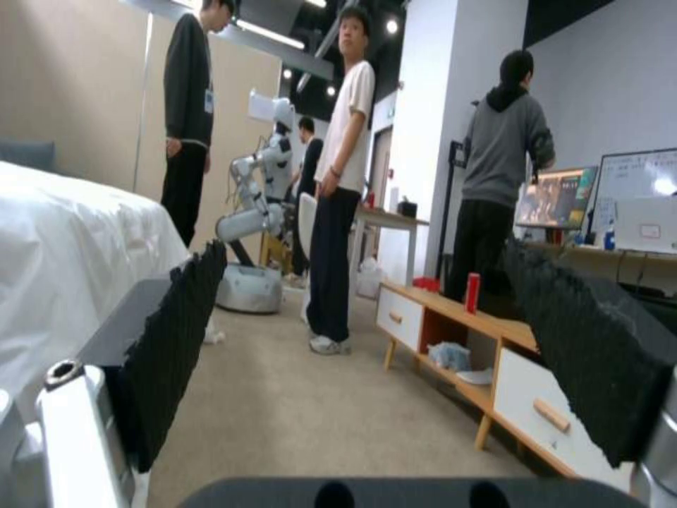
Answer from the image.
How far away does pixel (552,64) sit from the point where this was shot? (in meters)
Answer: 4.635 m
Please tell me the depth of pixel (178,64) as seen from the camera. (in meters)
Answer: 1.972 m
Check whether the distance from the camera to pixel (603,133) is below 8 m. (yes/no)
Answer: Yes
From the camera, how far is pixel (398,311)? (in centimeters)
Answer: 187.5 cm
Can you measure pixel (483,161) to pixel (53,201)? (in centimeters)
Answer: 219.7 cm
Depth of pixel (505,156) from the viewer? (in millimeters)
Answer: 2144 mm
